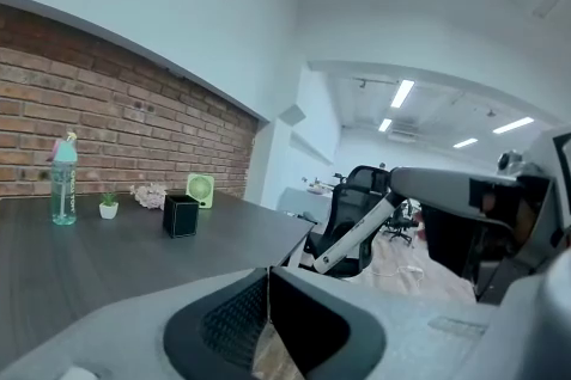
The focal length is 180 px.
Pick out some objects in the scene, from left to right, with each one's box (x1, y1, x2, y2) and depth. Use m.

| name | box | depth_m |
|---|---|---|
| small potted plant | [99, 192, 119, 219] | 0.500 |
| white flower decoration | [130, 183, 166, 210] | 0.684 |
| black box | [163, 194, 199, 238] | 0.530 |
| green square fan | [187, 173, 214, 209] | 0.871 |
| black office chair | [304, 184, 384, 277] | 1.181 |
| black office chair | [346, 166, 390, 195] | 1.130 |
| black office chair | [384, 203, 419, 246] | 3.369 |

